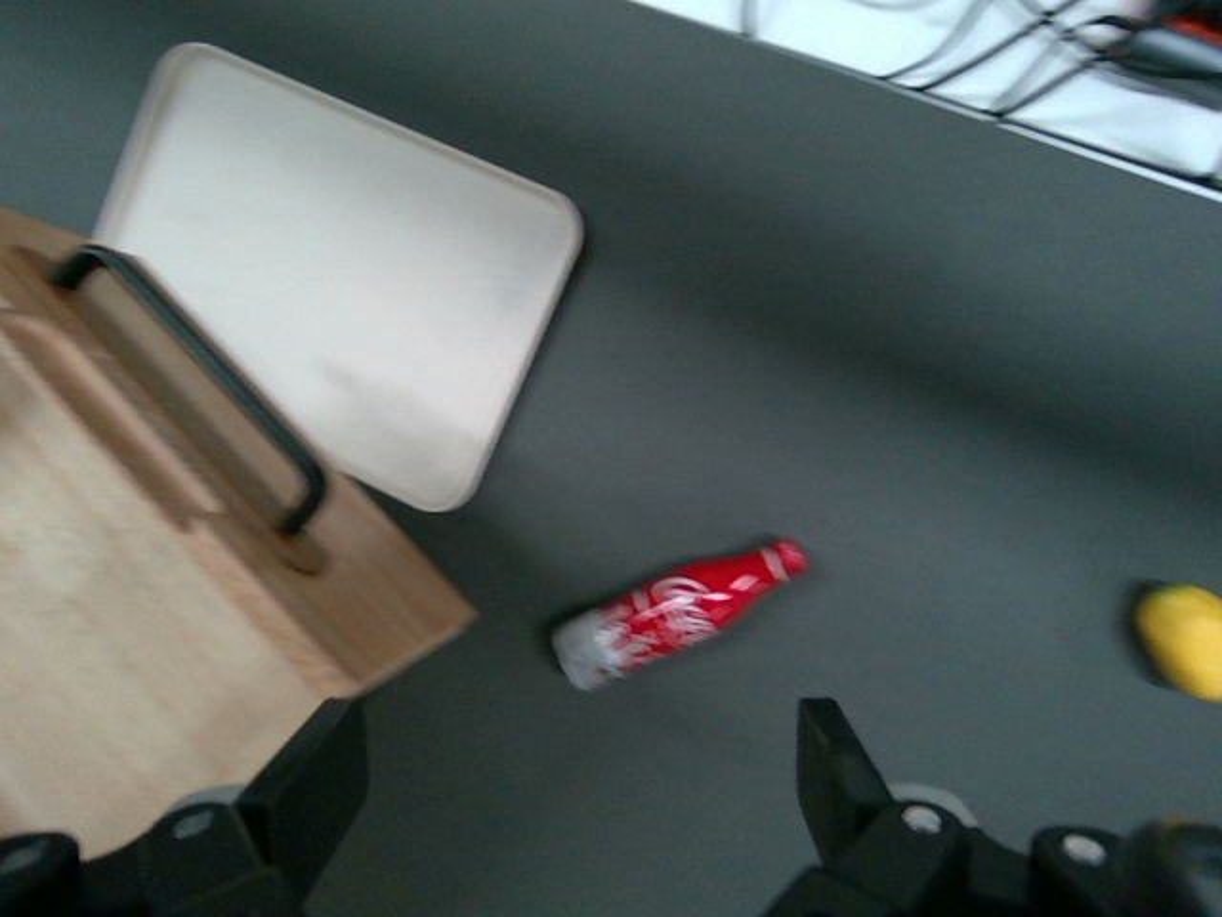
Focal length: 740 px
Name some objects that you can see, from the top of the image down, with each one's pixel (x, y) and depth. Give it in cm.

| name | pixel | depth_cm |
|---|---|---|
| white tray | [392, 289] | 59.0 |
| red coca-cola bottle | [680, 608] | 53.2 |
| yellow lemon | [1179, 627] | 50.3 |

